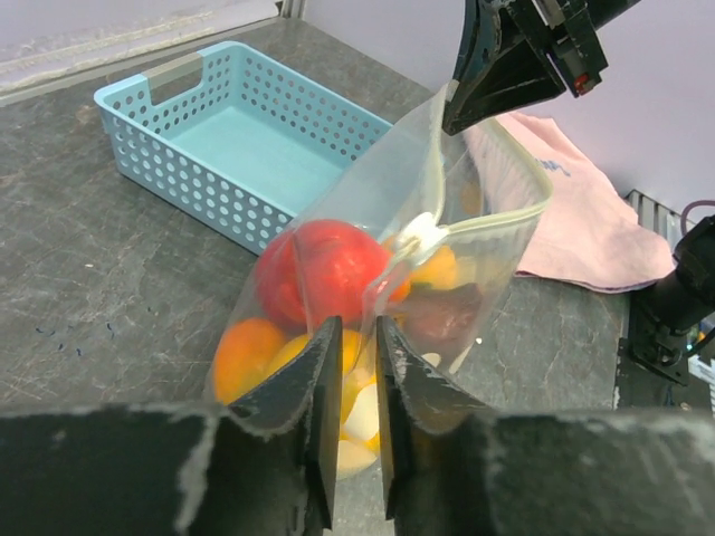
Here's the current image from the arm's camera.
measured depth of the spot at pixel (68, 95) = 19.5in
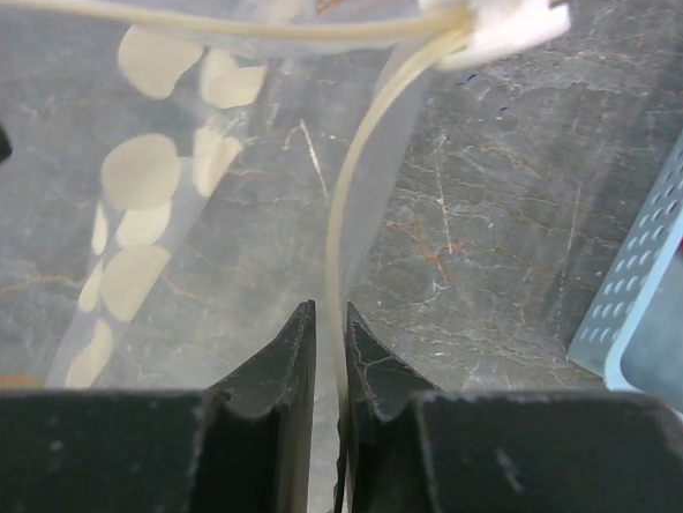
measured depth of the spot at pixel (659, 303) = 10.7in
